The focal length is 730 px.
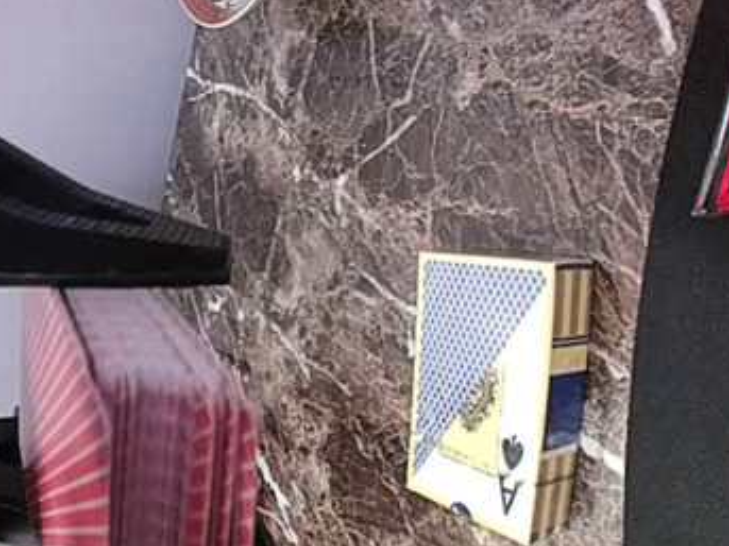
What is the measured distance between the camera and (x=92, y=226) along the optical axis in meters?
0.11

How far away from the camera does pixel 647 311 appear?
0.20 meters

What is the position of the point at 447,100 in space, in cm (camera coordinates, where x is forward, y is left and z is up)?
(27.8, -3.3, 6.7)

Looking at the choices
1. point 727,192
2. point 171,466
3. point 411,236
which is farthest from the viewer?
point 411,236

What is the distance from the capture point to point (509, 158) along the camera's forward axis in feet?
0.83

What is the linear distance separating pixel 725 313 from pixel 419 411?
0.12 meters

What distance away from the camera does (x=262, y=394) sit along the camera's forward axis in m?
0.41

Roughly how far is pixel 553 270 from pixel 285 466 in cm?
23.0

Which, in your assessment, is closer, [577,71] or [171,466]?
[171,466]

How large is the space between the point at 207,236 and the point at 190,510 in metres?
0.05

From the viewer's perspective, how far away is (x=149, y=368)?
0.276ft

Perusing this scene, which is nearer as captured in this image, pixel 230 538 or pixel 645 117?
pixel 230 538

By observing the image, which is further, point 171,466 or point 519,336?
point 519,336

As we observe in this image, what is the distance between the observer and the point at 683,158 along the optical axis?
19.1 centimetres

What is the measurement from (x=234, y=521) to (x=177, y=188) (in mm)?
472

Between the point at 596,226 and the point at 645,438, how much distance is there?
6.7 centimetres

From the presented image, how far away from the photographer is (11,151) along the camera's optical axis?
0.13 m

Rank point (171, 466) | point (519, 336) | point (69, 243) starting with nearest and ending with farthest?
point (171, 466), point (69, 243), point (519, 336)

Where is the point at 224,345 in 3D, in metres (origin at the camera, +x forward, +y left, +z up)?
(0.457, 0.089, -0.046)

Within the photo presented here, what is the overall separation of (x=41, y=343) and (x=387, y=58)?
0.738 ft

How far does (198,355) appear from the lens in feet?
0.30

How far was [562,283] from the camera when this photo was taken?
21.5 cm

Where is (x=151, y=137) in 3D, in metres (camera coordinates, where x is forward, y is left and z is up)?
(0.564, 0.171, 0.111)
